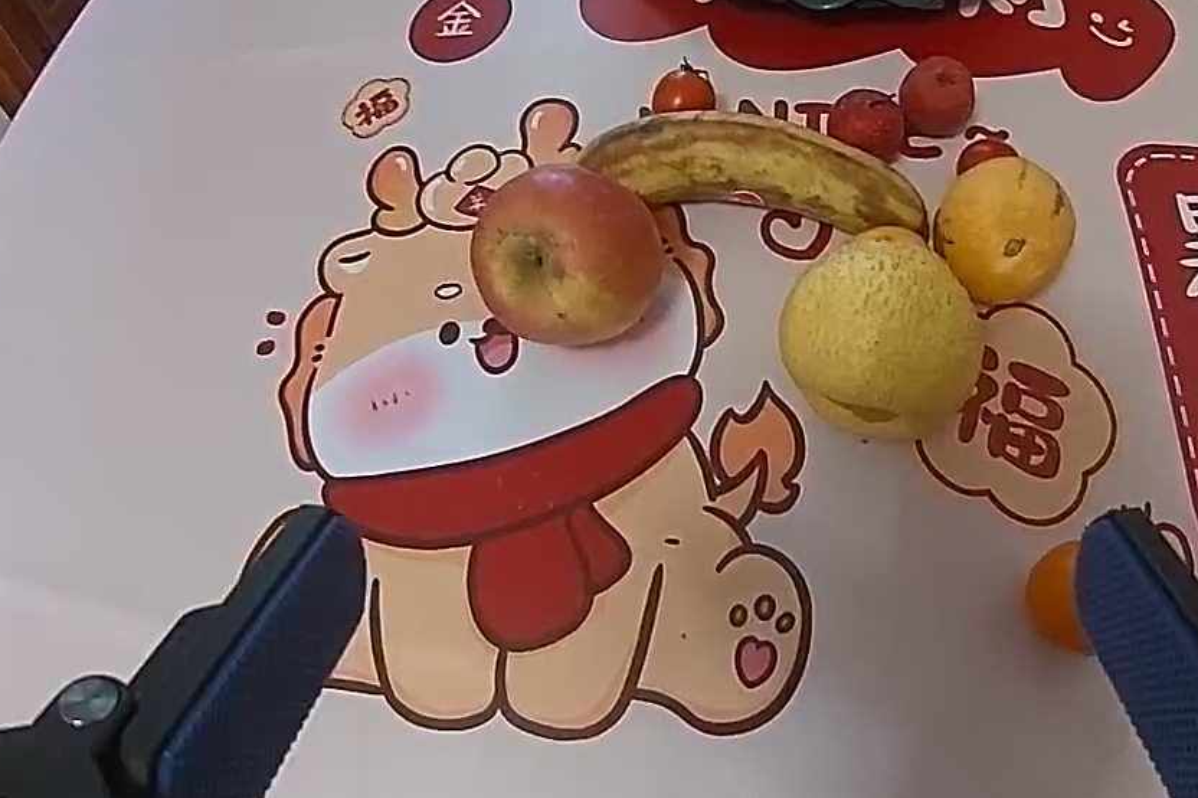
Query: If detections are sorted by top-left-origin y in descending order, which comes first, the spotted banana or the yellow pear?
Result: the yellow pear
Query: Suppose the red apple got nudged directly toward the spotted banana. Would it move to the right or left in the image?
Result: right
Query: In OpenGL-style texture coordinates with v = 0 at the bottom of the image, which has the smaller v, the yellow pear or the spotted banana?
Result: the yellow pear
Query: Sweeping across the picture rightward, which of the yellow-orange fruit at (1004, 225) or the spotted banana gets touched first?
Result: the spotted banana
Query: If the yellow-orange fruit at (1004, 225) were shoved sideways into the red apple, which side of the yellow-orange fruit at (1004, 225) would take the hit, right or left, as the camera sees it?
Result: left
Query: Does hugging the left side of the frame give less or more clearance from the yellow pear than hugging the right side?
Result: more
